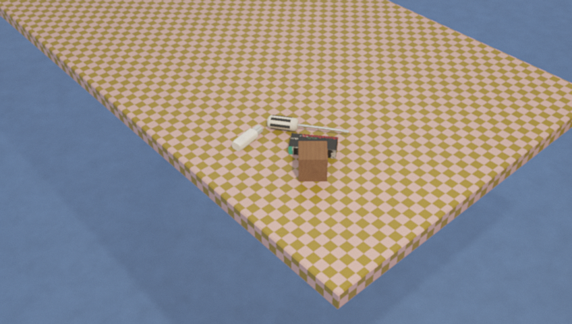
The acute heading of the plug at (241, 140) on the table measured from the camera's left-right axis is 52°.
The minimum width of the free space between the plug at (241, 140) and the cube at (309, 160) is 8.4 cm.
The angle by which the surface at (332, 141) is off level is 0°.
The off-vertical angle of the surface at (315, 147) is 90°.
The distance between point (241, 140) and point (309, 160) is 12.9 cm.
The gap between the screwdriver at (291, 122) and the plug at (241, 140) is 1.1 cm.
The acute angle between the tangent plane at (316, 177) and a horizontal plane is 90°.
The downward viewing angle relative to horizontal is 41°.
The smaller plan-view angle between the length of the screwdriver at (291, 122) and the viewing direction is 76°.
